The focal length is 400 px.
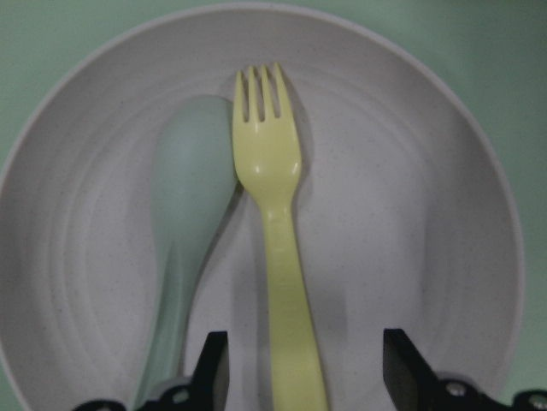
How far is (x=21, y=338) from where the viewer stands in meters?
0.158

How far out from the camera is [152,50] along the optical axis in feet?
0.474

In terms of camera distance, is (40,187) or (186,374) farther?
(186,374)

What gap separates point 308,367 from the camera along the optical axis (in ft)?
0.533

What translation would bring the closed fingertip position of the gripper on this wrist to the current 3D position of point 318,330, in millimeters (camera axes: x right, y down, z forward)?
(7, -4, 12)

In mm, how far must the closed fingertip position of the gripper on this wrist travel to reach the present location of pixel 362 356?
29

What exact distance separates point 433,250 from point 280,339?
7.1 centimetres

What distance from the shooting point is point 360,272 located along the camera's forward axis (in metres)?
0.166

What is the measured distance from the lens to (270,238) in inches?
6.20

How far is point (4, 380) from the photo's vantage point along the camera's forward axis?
185mm

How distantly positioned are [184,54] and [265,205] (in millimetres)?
65

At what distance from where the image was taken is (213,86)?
159 millimetres

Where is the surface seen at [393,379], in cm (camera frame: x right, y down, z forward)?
(4.2, 6.0, 13.9)

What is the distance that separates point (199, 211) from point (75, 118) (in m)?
0.059

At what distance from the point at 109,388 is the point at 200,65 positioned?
0.475 feet

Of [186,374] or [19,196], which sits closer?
[19,196]

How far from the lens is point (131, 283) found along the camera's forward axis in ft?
0.559

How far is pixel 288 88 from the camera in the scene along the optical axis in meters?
0.158

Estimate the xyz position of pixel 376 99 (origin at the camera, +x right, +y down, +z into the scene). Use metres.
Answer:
(0.039, -0.042, 0.154)

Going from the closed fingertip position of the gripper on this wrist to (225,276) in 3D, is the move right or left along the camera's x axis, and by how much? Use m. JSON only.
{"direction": "left", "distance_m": 0.033}

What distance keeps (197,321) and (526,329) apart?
0.462 ft

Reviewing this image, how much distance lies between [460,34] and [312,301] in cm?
12.7

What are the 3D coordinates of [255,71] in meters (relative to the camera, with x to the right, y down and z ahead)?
(-0.008, -0.053, 0.155)
